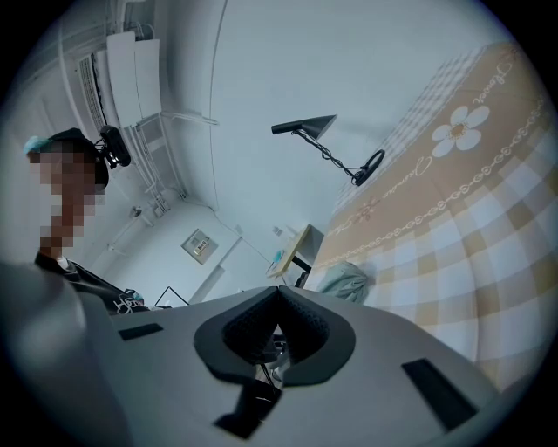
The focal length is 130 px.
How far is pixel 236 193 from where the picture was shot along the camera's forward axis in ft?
5.55

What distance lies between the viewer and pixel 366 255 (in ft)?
0.88

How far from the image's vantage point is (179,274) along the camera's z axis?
72.57 inches

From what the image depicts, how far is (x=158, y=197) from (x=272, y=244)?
7.430ft

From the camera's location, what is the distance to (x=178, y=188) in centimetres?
227.2

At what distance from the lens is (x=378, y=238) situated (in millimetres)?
261

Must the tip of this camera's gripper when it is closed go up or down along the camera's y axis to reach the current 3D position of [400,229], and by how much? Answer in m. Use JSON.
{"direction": "up", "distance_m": 0.040}

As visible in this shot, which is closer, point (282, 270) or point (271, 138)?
point (271, 138)

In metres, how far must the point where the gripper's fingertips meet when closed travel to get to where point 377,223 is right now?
0.33

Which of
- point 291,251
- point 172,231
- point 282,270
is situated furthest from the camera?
point 172,231

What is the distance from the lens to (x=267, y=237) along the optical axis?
2.10 m

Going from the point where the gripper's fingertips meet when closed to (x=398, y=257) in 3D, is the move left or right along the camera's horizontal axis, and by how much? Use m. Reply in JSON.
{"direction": "right", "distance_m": 0.220}

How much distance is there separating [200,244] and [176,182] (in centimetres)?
130.7

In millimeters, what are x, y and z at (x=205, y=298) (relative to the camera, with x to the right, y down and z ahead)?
(-1210, 1252, 1845)

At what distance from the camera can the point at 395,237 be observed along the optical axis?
0.21 m

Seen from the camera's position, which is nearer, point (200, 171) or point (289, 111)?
point (289, 111)

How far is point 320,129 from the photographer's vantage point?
49.9 centimetres

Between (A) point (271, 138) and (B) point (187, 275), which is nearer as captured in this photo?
(A) point (271, 138)

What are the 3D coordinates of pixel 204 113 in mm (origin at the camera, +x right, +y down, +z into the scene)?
(-759, -1115, 1017)

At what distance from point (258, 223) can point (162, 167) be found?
6.476ft

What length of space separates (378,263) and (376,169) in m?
0.45

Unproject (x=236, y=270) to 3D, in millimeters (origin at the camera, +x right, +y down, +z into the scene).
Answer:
(-743, 849, 2215)

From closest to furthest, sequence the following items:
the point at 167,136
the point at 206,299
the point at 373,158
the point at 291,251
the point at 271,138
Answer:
the point at 373,158 → the point at 271,138 → the point at 291,251 → the point at 167,136 → the point at 206,299

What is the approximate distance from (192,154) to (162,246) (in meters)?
1.70

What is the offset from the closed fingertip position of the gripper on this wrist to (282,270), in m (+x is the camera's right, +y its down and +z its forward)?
(0.039, 0.366, 1.013)

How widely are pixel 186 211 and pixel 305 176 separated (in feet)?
8.18

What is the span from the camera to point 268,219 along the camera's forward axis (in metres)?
1.74
